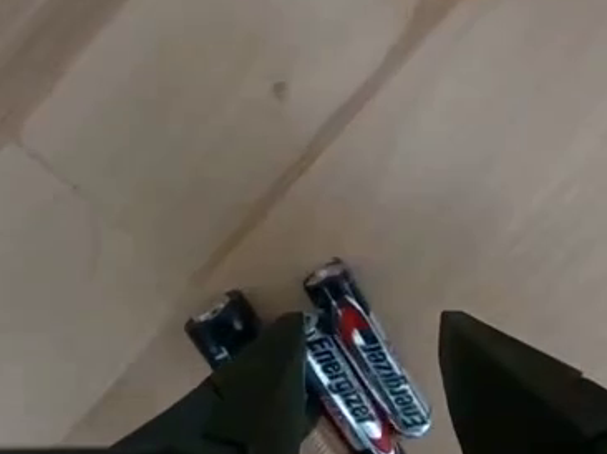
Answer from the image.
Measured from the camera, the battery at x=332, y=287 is 11 centimeters away.
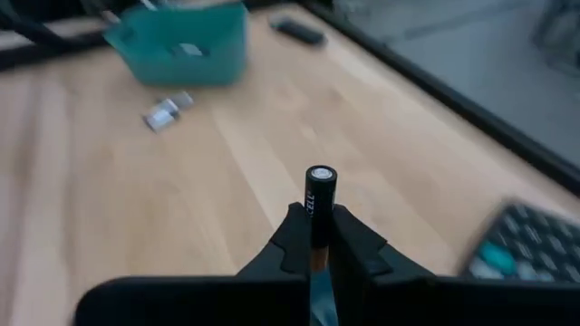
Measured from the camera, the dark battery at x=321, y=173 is 10 centimeters away.
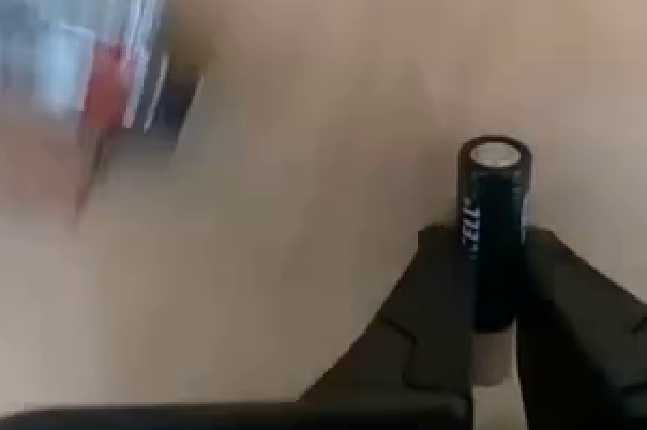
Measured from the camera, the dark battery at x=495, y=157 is 10 centimeters away.
